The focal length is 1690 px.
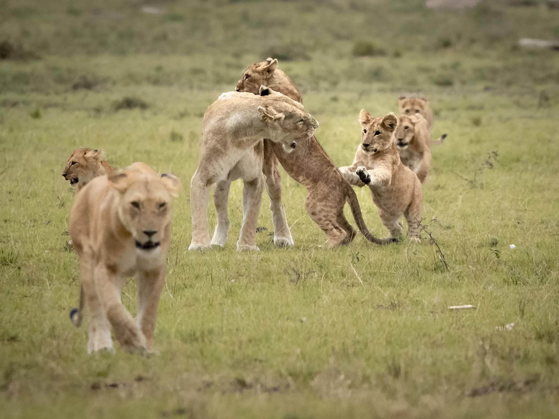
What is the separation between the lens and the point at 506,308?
11.7 m

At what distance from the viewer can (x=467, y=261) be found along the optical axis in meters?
14.3

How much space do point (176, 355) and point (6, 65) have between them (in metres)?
43.9

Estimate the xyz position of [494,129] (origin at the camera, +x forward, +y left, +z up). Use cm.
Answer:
(3256, -415, 155)

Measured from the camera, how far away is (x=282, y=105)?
15.1 m

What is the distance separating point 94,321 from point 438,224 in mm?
9193

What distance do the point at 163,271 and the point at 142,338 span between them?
0.38m

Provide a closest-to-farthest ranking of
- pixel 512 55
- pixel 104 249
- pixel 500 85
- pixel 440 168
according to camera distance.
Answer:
pixel 104 249 < pixel 440 168 < pixel 500 85 < pixel 512 55

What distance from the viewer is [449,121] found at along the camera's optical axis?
3532 cm

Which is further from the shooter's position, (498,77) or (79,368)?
(498,77)

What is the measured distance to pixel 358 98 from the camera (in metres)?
42.0

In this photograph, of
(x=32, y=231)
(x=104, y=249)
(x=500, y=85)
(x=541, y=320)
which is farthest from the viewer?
(x=500, y=85)

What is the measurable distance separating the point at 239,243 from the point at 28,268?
2719 millimetres

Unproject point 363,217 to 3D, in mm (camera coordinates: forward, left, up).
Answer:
(19775, -981, -96)

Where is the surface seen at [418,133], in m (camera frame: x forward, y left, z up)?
(22.11, -1.82, 0.99)

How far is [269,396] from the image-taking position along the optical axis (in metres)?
8.28

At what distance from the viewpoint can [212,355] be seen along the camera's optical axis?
31.2 feet

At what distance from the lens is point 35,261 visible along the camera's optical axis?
13890mm

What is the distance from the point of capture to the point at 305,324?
35.3 ft

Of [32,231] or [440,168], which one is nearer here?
[32,231]

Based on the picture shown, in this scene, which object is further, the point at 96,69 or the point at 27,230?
the point at 96,69

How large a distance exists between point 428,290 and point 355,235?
3.83 m

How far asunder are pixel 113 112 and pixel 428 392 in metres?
27.2
